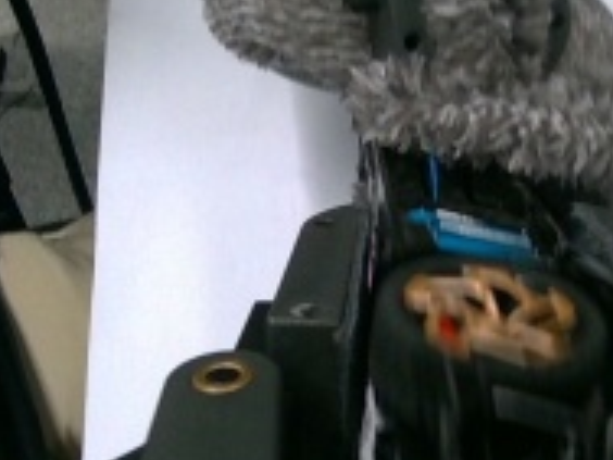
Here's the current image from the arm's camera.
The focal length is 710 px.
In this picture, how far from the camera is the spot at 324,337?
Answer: 2.9 in
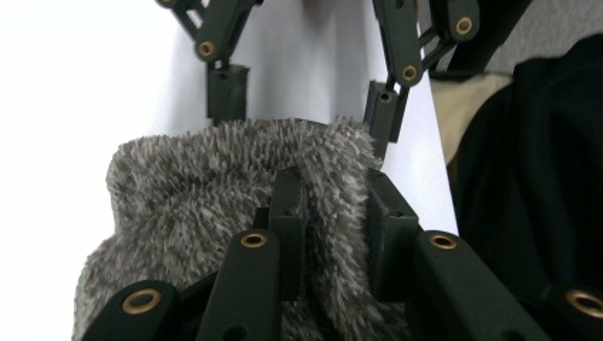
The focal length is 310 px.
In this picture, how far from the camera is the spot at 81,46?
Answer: 6.7 in
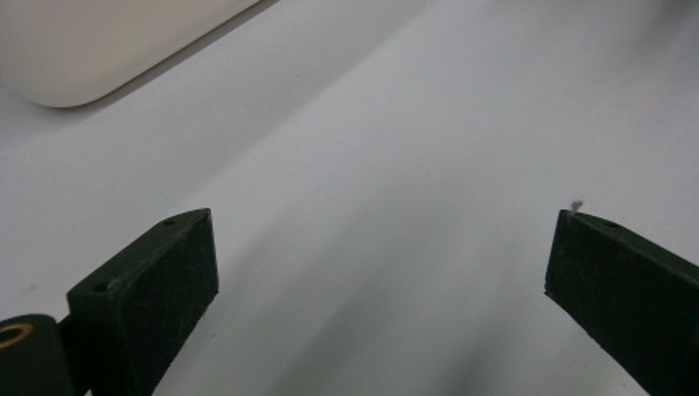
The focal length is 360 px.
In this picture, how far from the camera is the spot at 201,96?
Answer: 7.8 in
